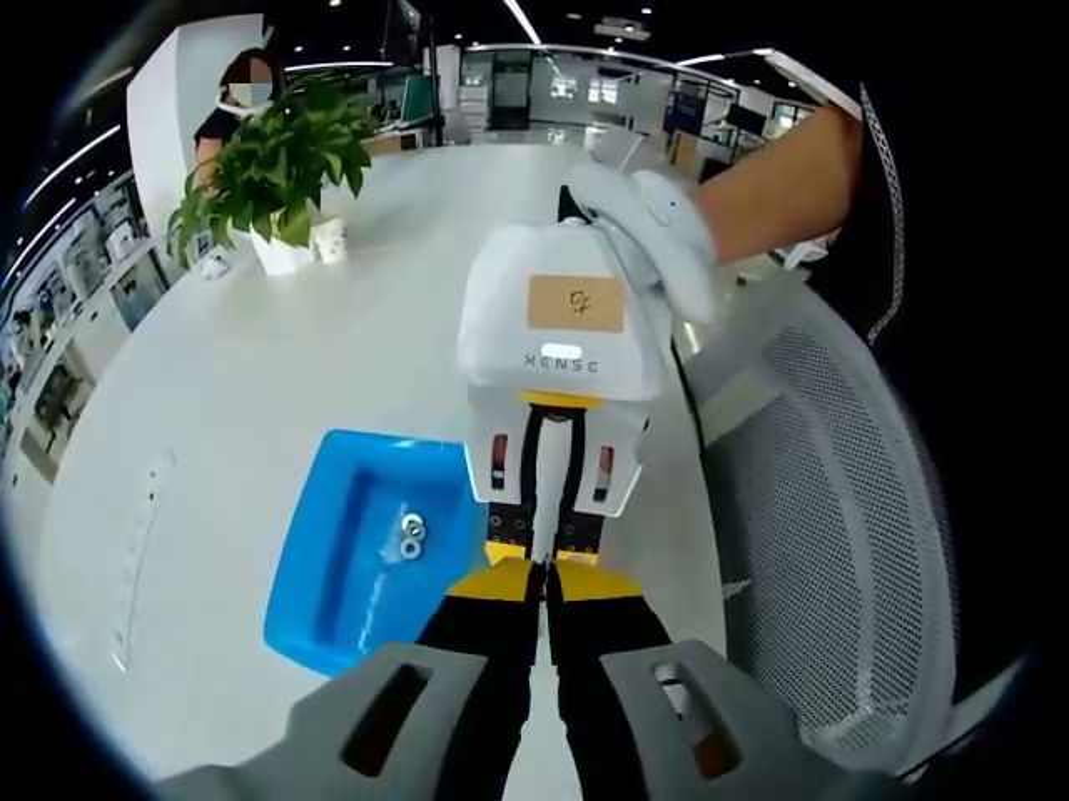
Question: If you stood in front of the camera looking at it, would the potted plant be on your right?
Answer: yes

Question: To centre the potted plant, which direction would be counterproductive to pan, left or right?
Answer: right

